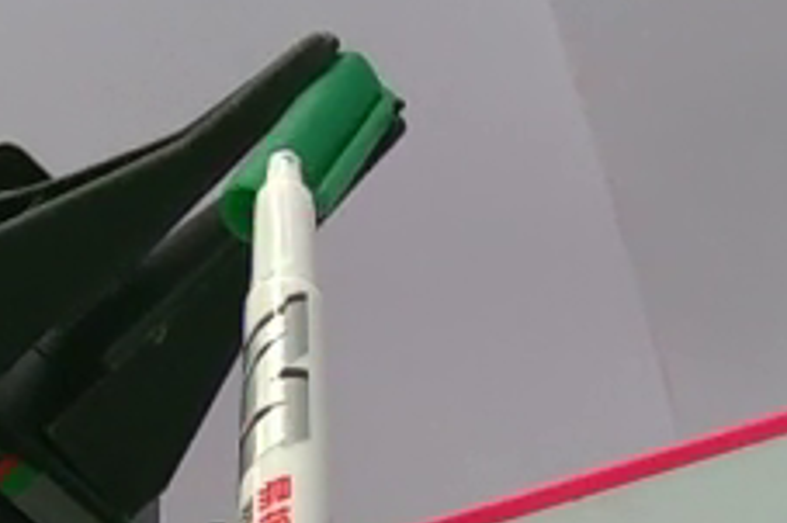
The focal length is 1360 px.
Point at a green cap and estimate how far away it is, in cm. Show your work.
Position in the image: (344, 109)
Edges: (274, 124), (349, 186)
Apparent size = √((349 − 274)² + (186 − 124)²) = 97 px
Physical size ≈ 1.5 cm
Distance = focal length × physical size / apparent size = 1360 × 1.5 / 97 = 21.0 cm
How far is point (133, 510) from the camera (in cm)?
23.1
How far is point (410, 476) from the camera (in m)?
0.861
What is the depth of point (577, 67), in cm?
90.4
